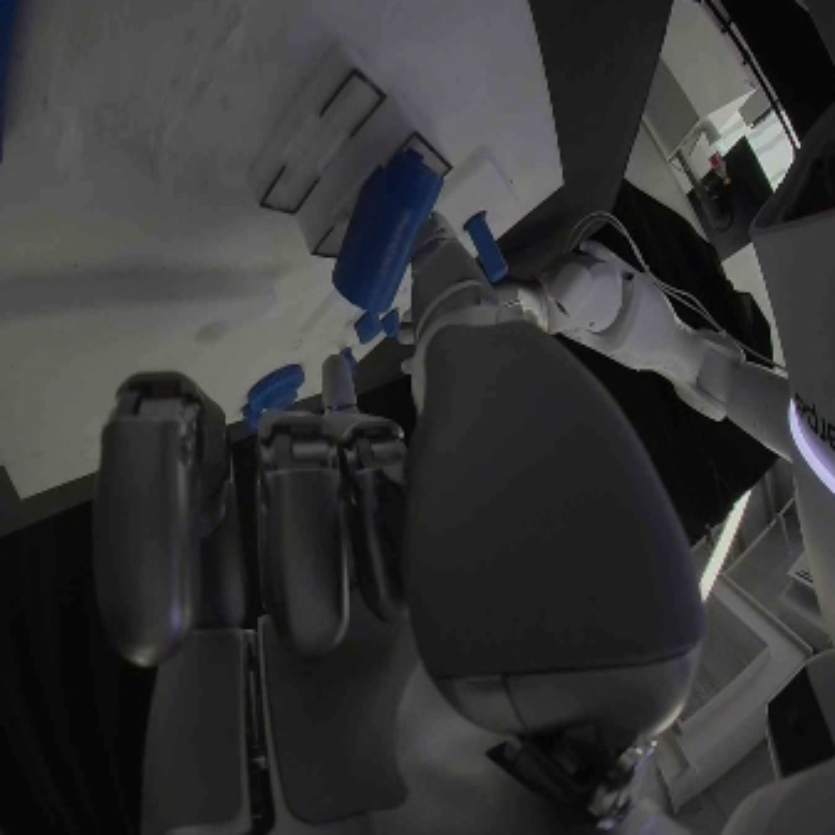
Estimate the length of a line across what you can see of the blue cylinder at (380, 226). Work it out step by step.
Real size ≈ 2.7 cm
Edges: (353, 215), (412, 240)
Size in pixels = √((412 - 353)² + (240 - 215)²) = 64 px
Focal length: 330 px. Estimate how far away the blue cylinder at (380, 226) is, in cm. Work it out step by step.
Distance from the camera = focal length × real size / size in pixels = 330 × 2.7 / 64 = 13.9 cm
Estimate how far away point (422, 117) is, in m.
0.14
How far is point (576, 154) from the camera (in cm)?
26.3
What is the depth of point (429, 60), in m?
0.11
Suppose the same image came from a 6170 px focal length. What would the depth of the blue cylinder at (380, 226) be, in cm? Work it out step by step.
Distance from the camera = focal length × real size / size in pixels = 6170 × 2.7 / 64 = 260.3 cm
